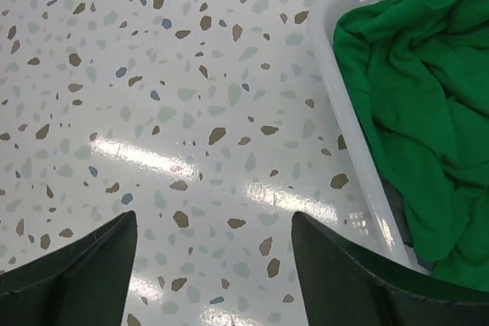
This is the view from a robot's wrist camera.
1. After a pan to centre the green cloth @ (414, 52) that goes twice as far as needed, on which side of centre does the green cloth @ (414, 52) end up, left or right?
left
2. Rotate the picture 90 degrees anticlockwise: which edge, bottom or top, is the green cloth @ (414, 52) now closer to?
top
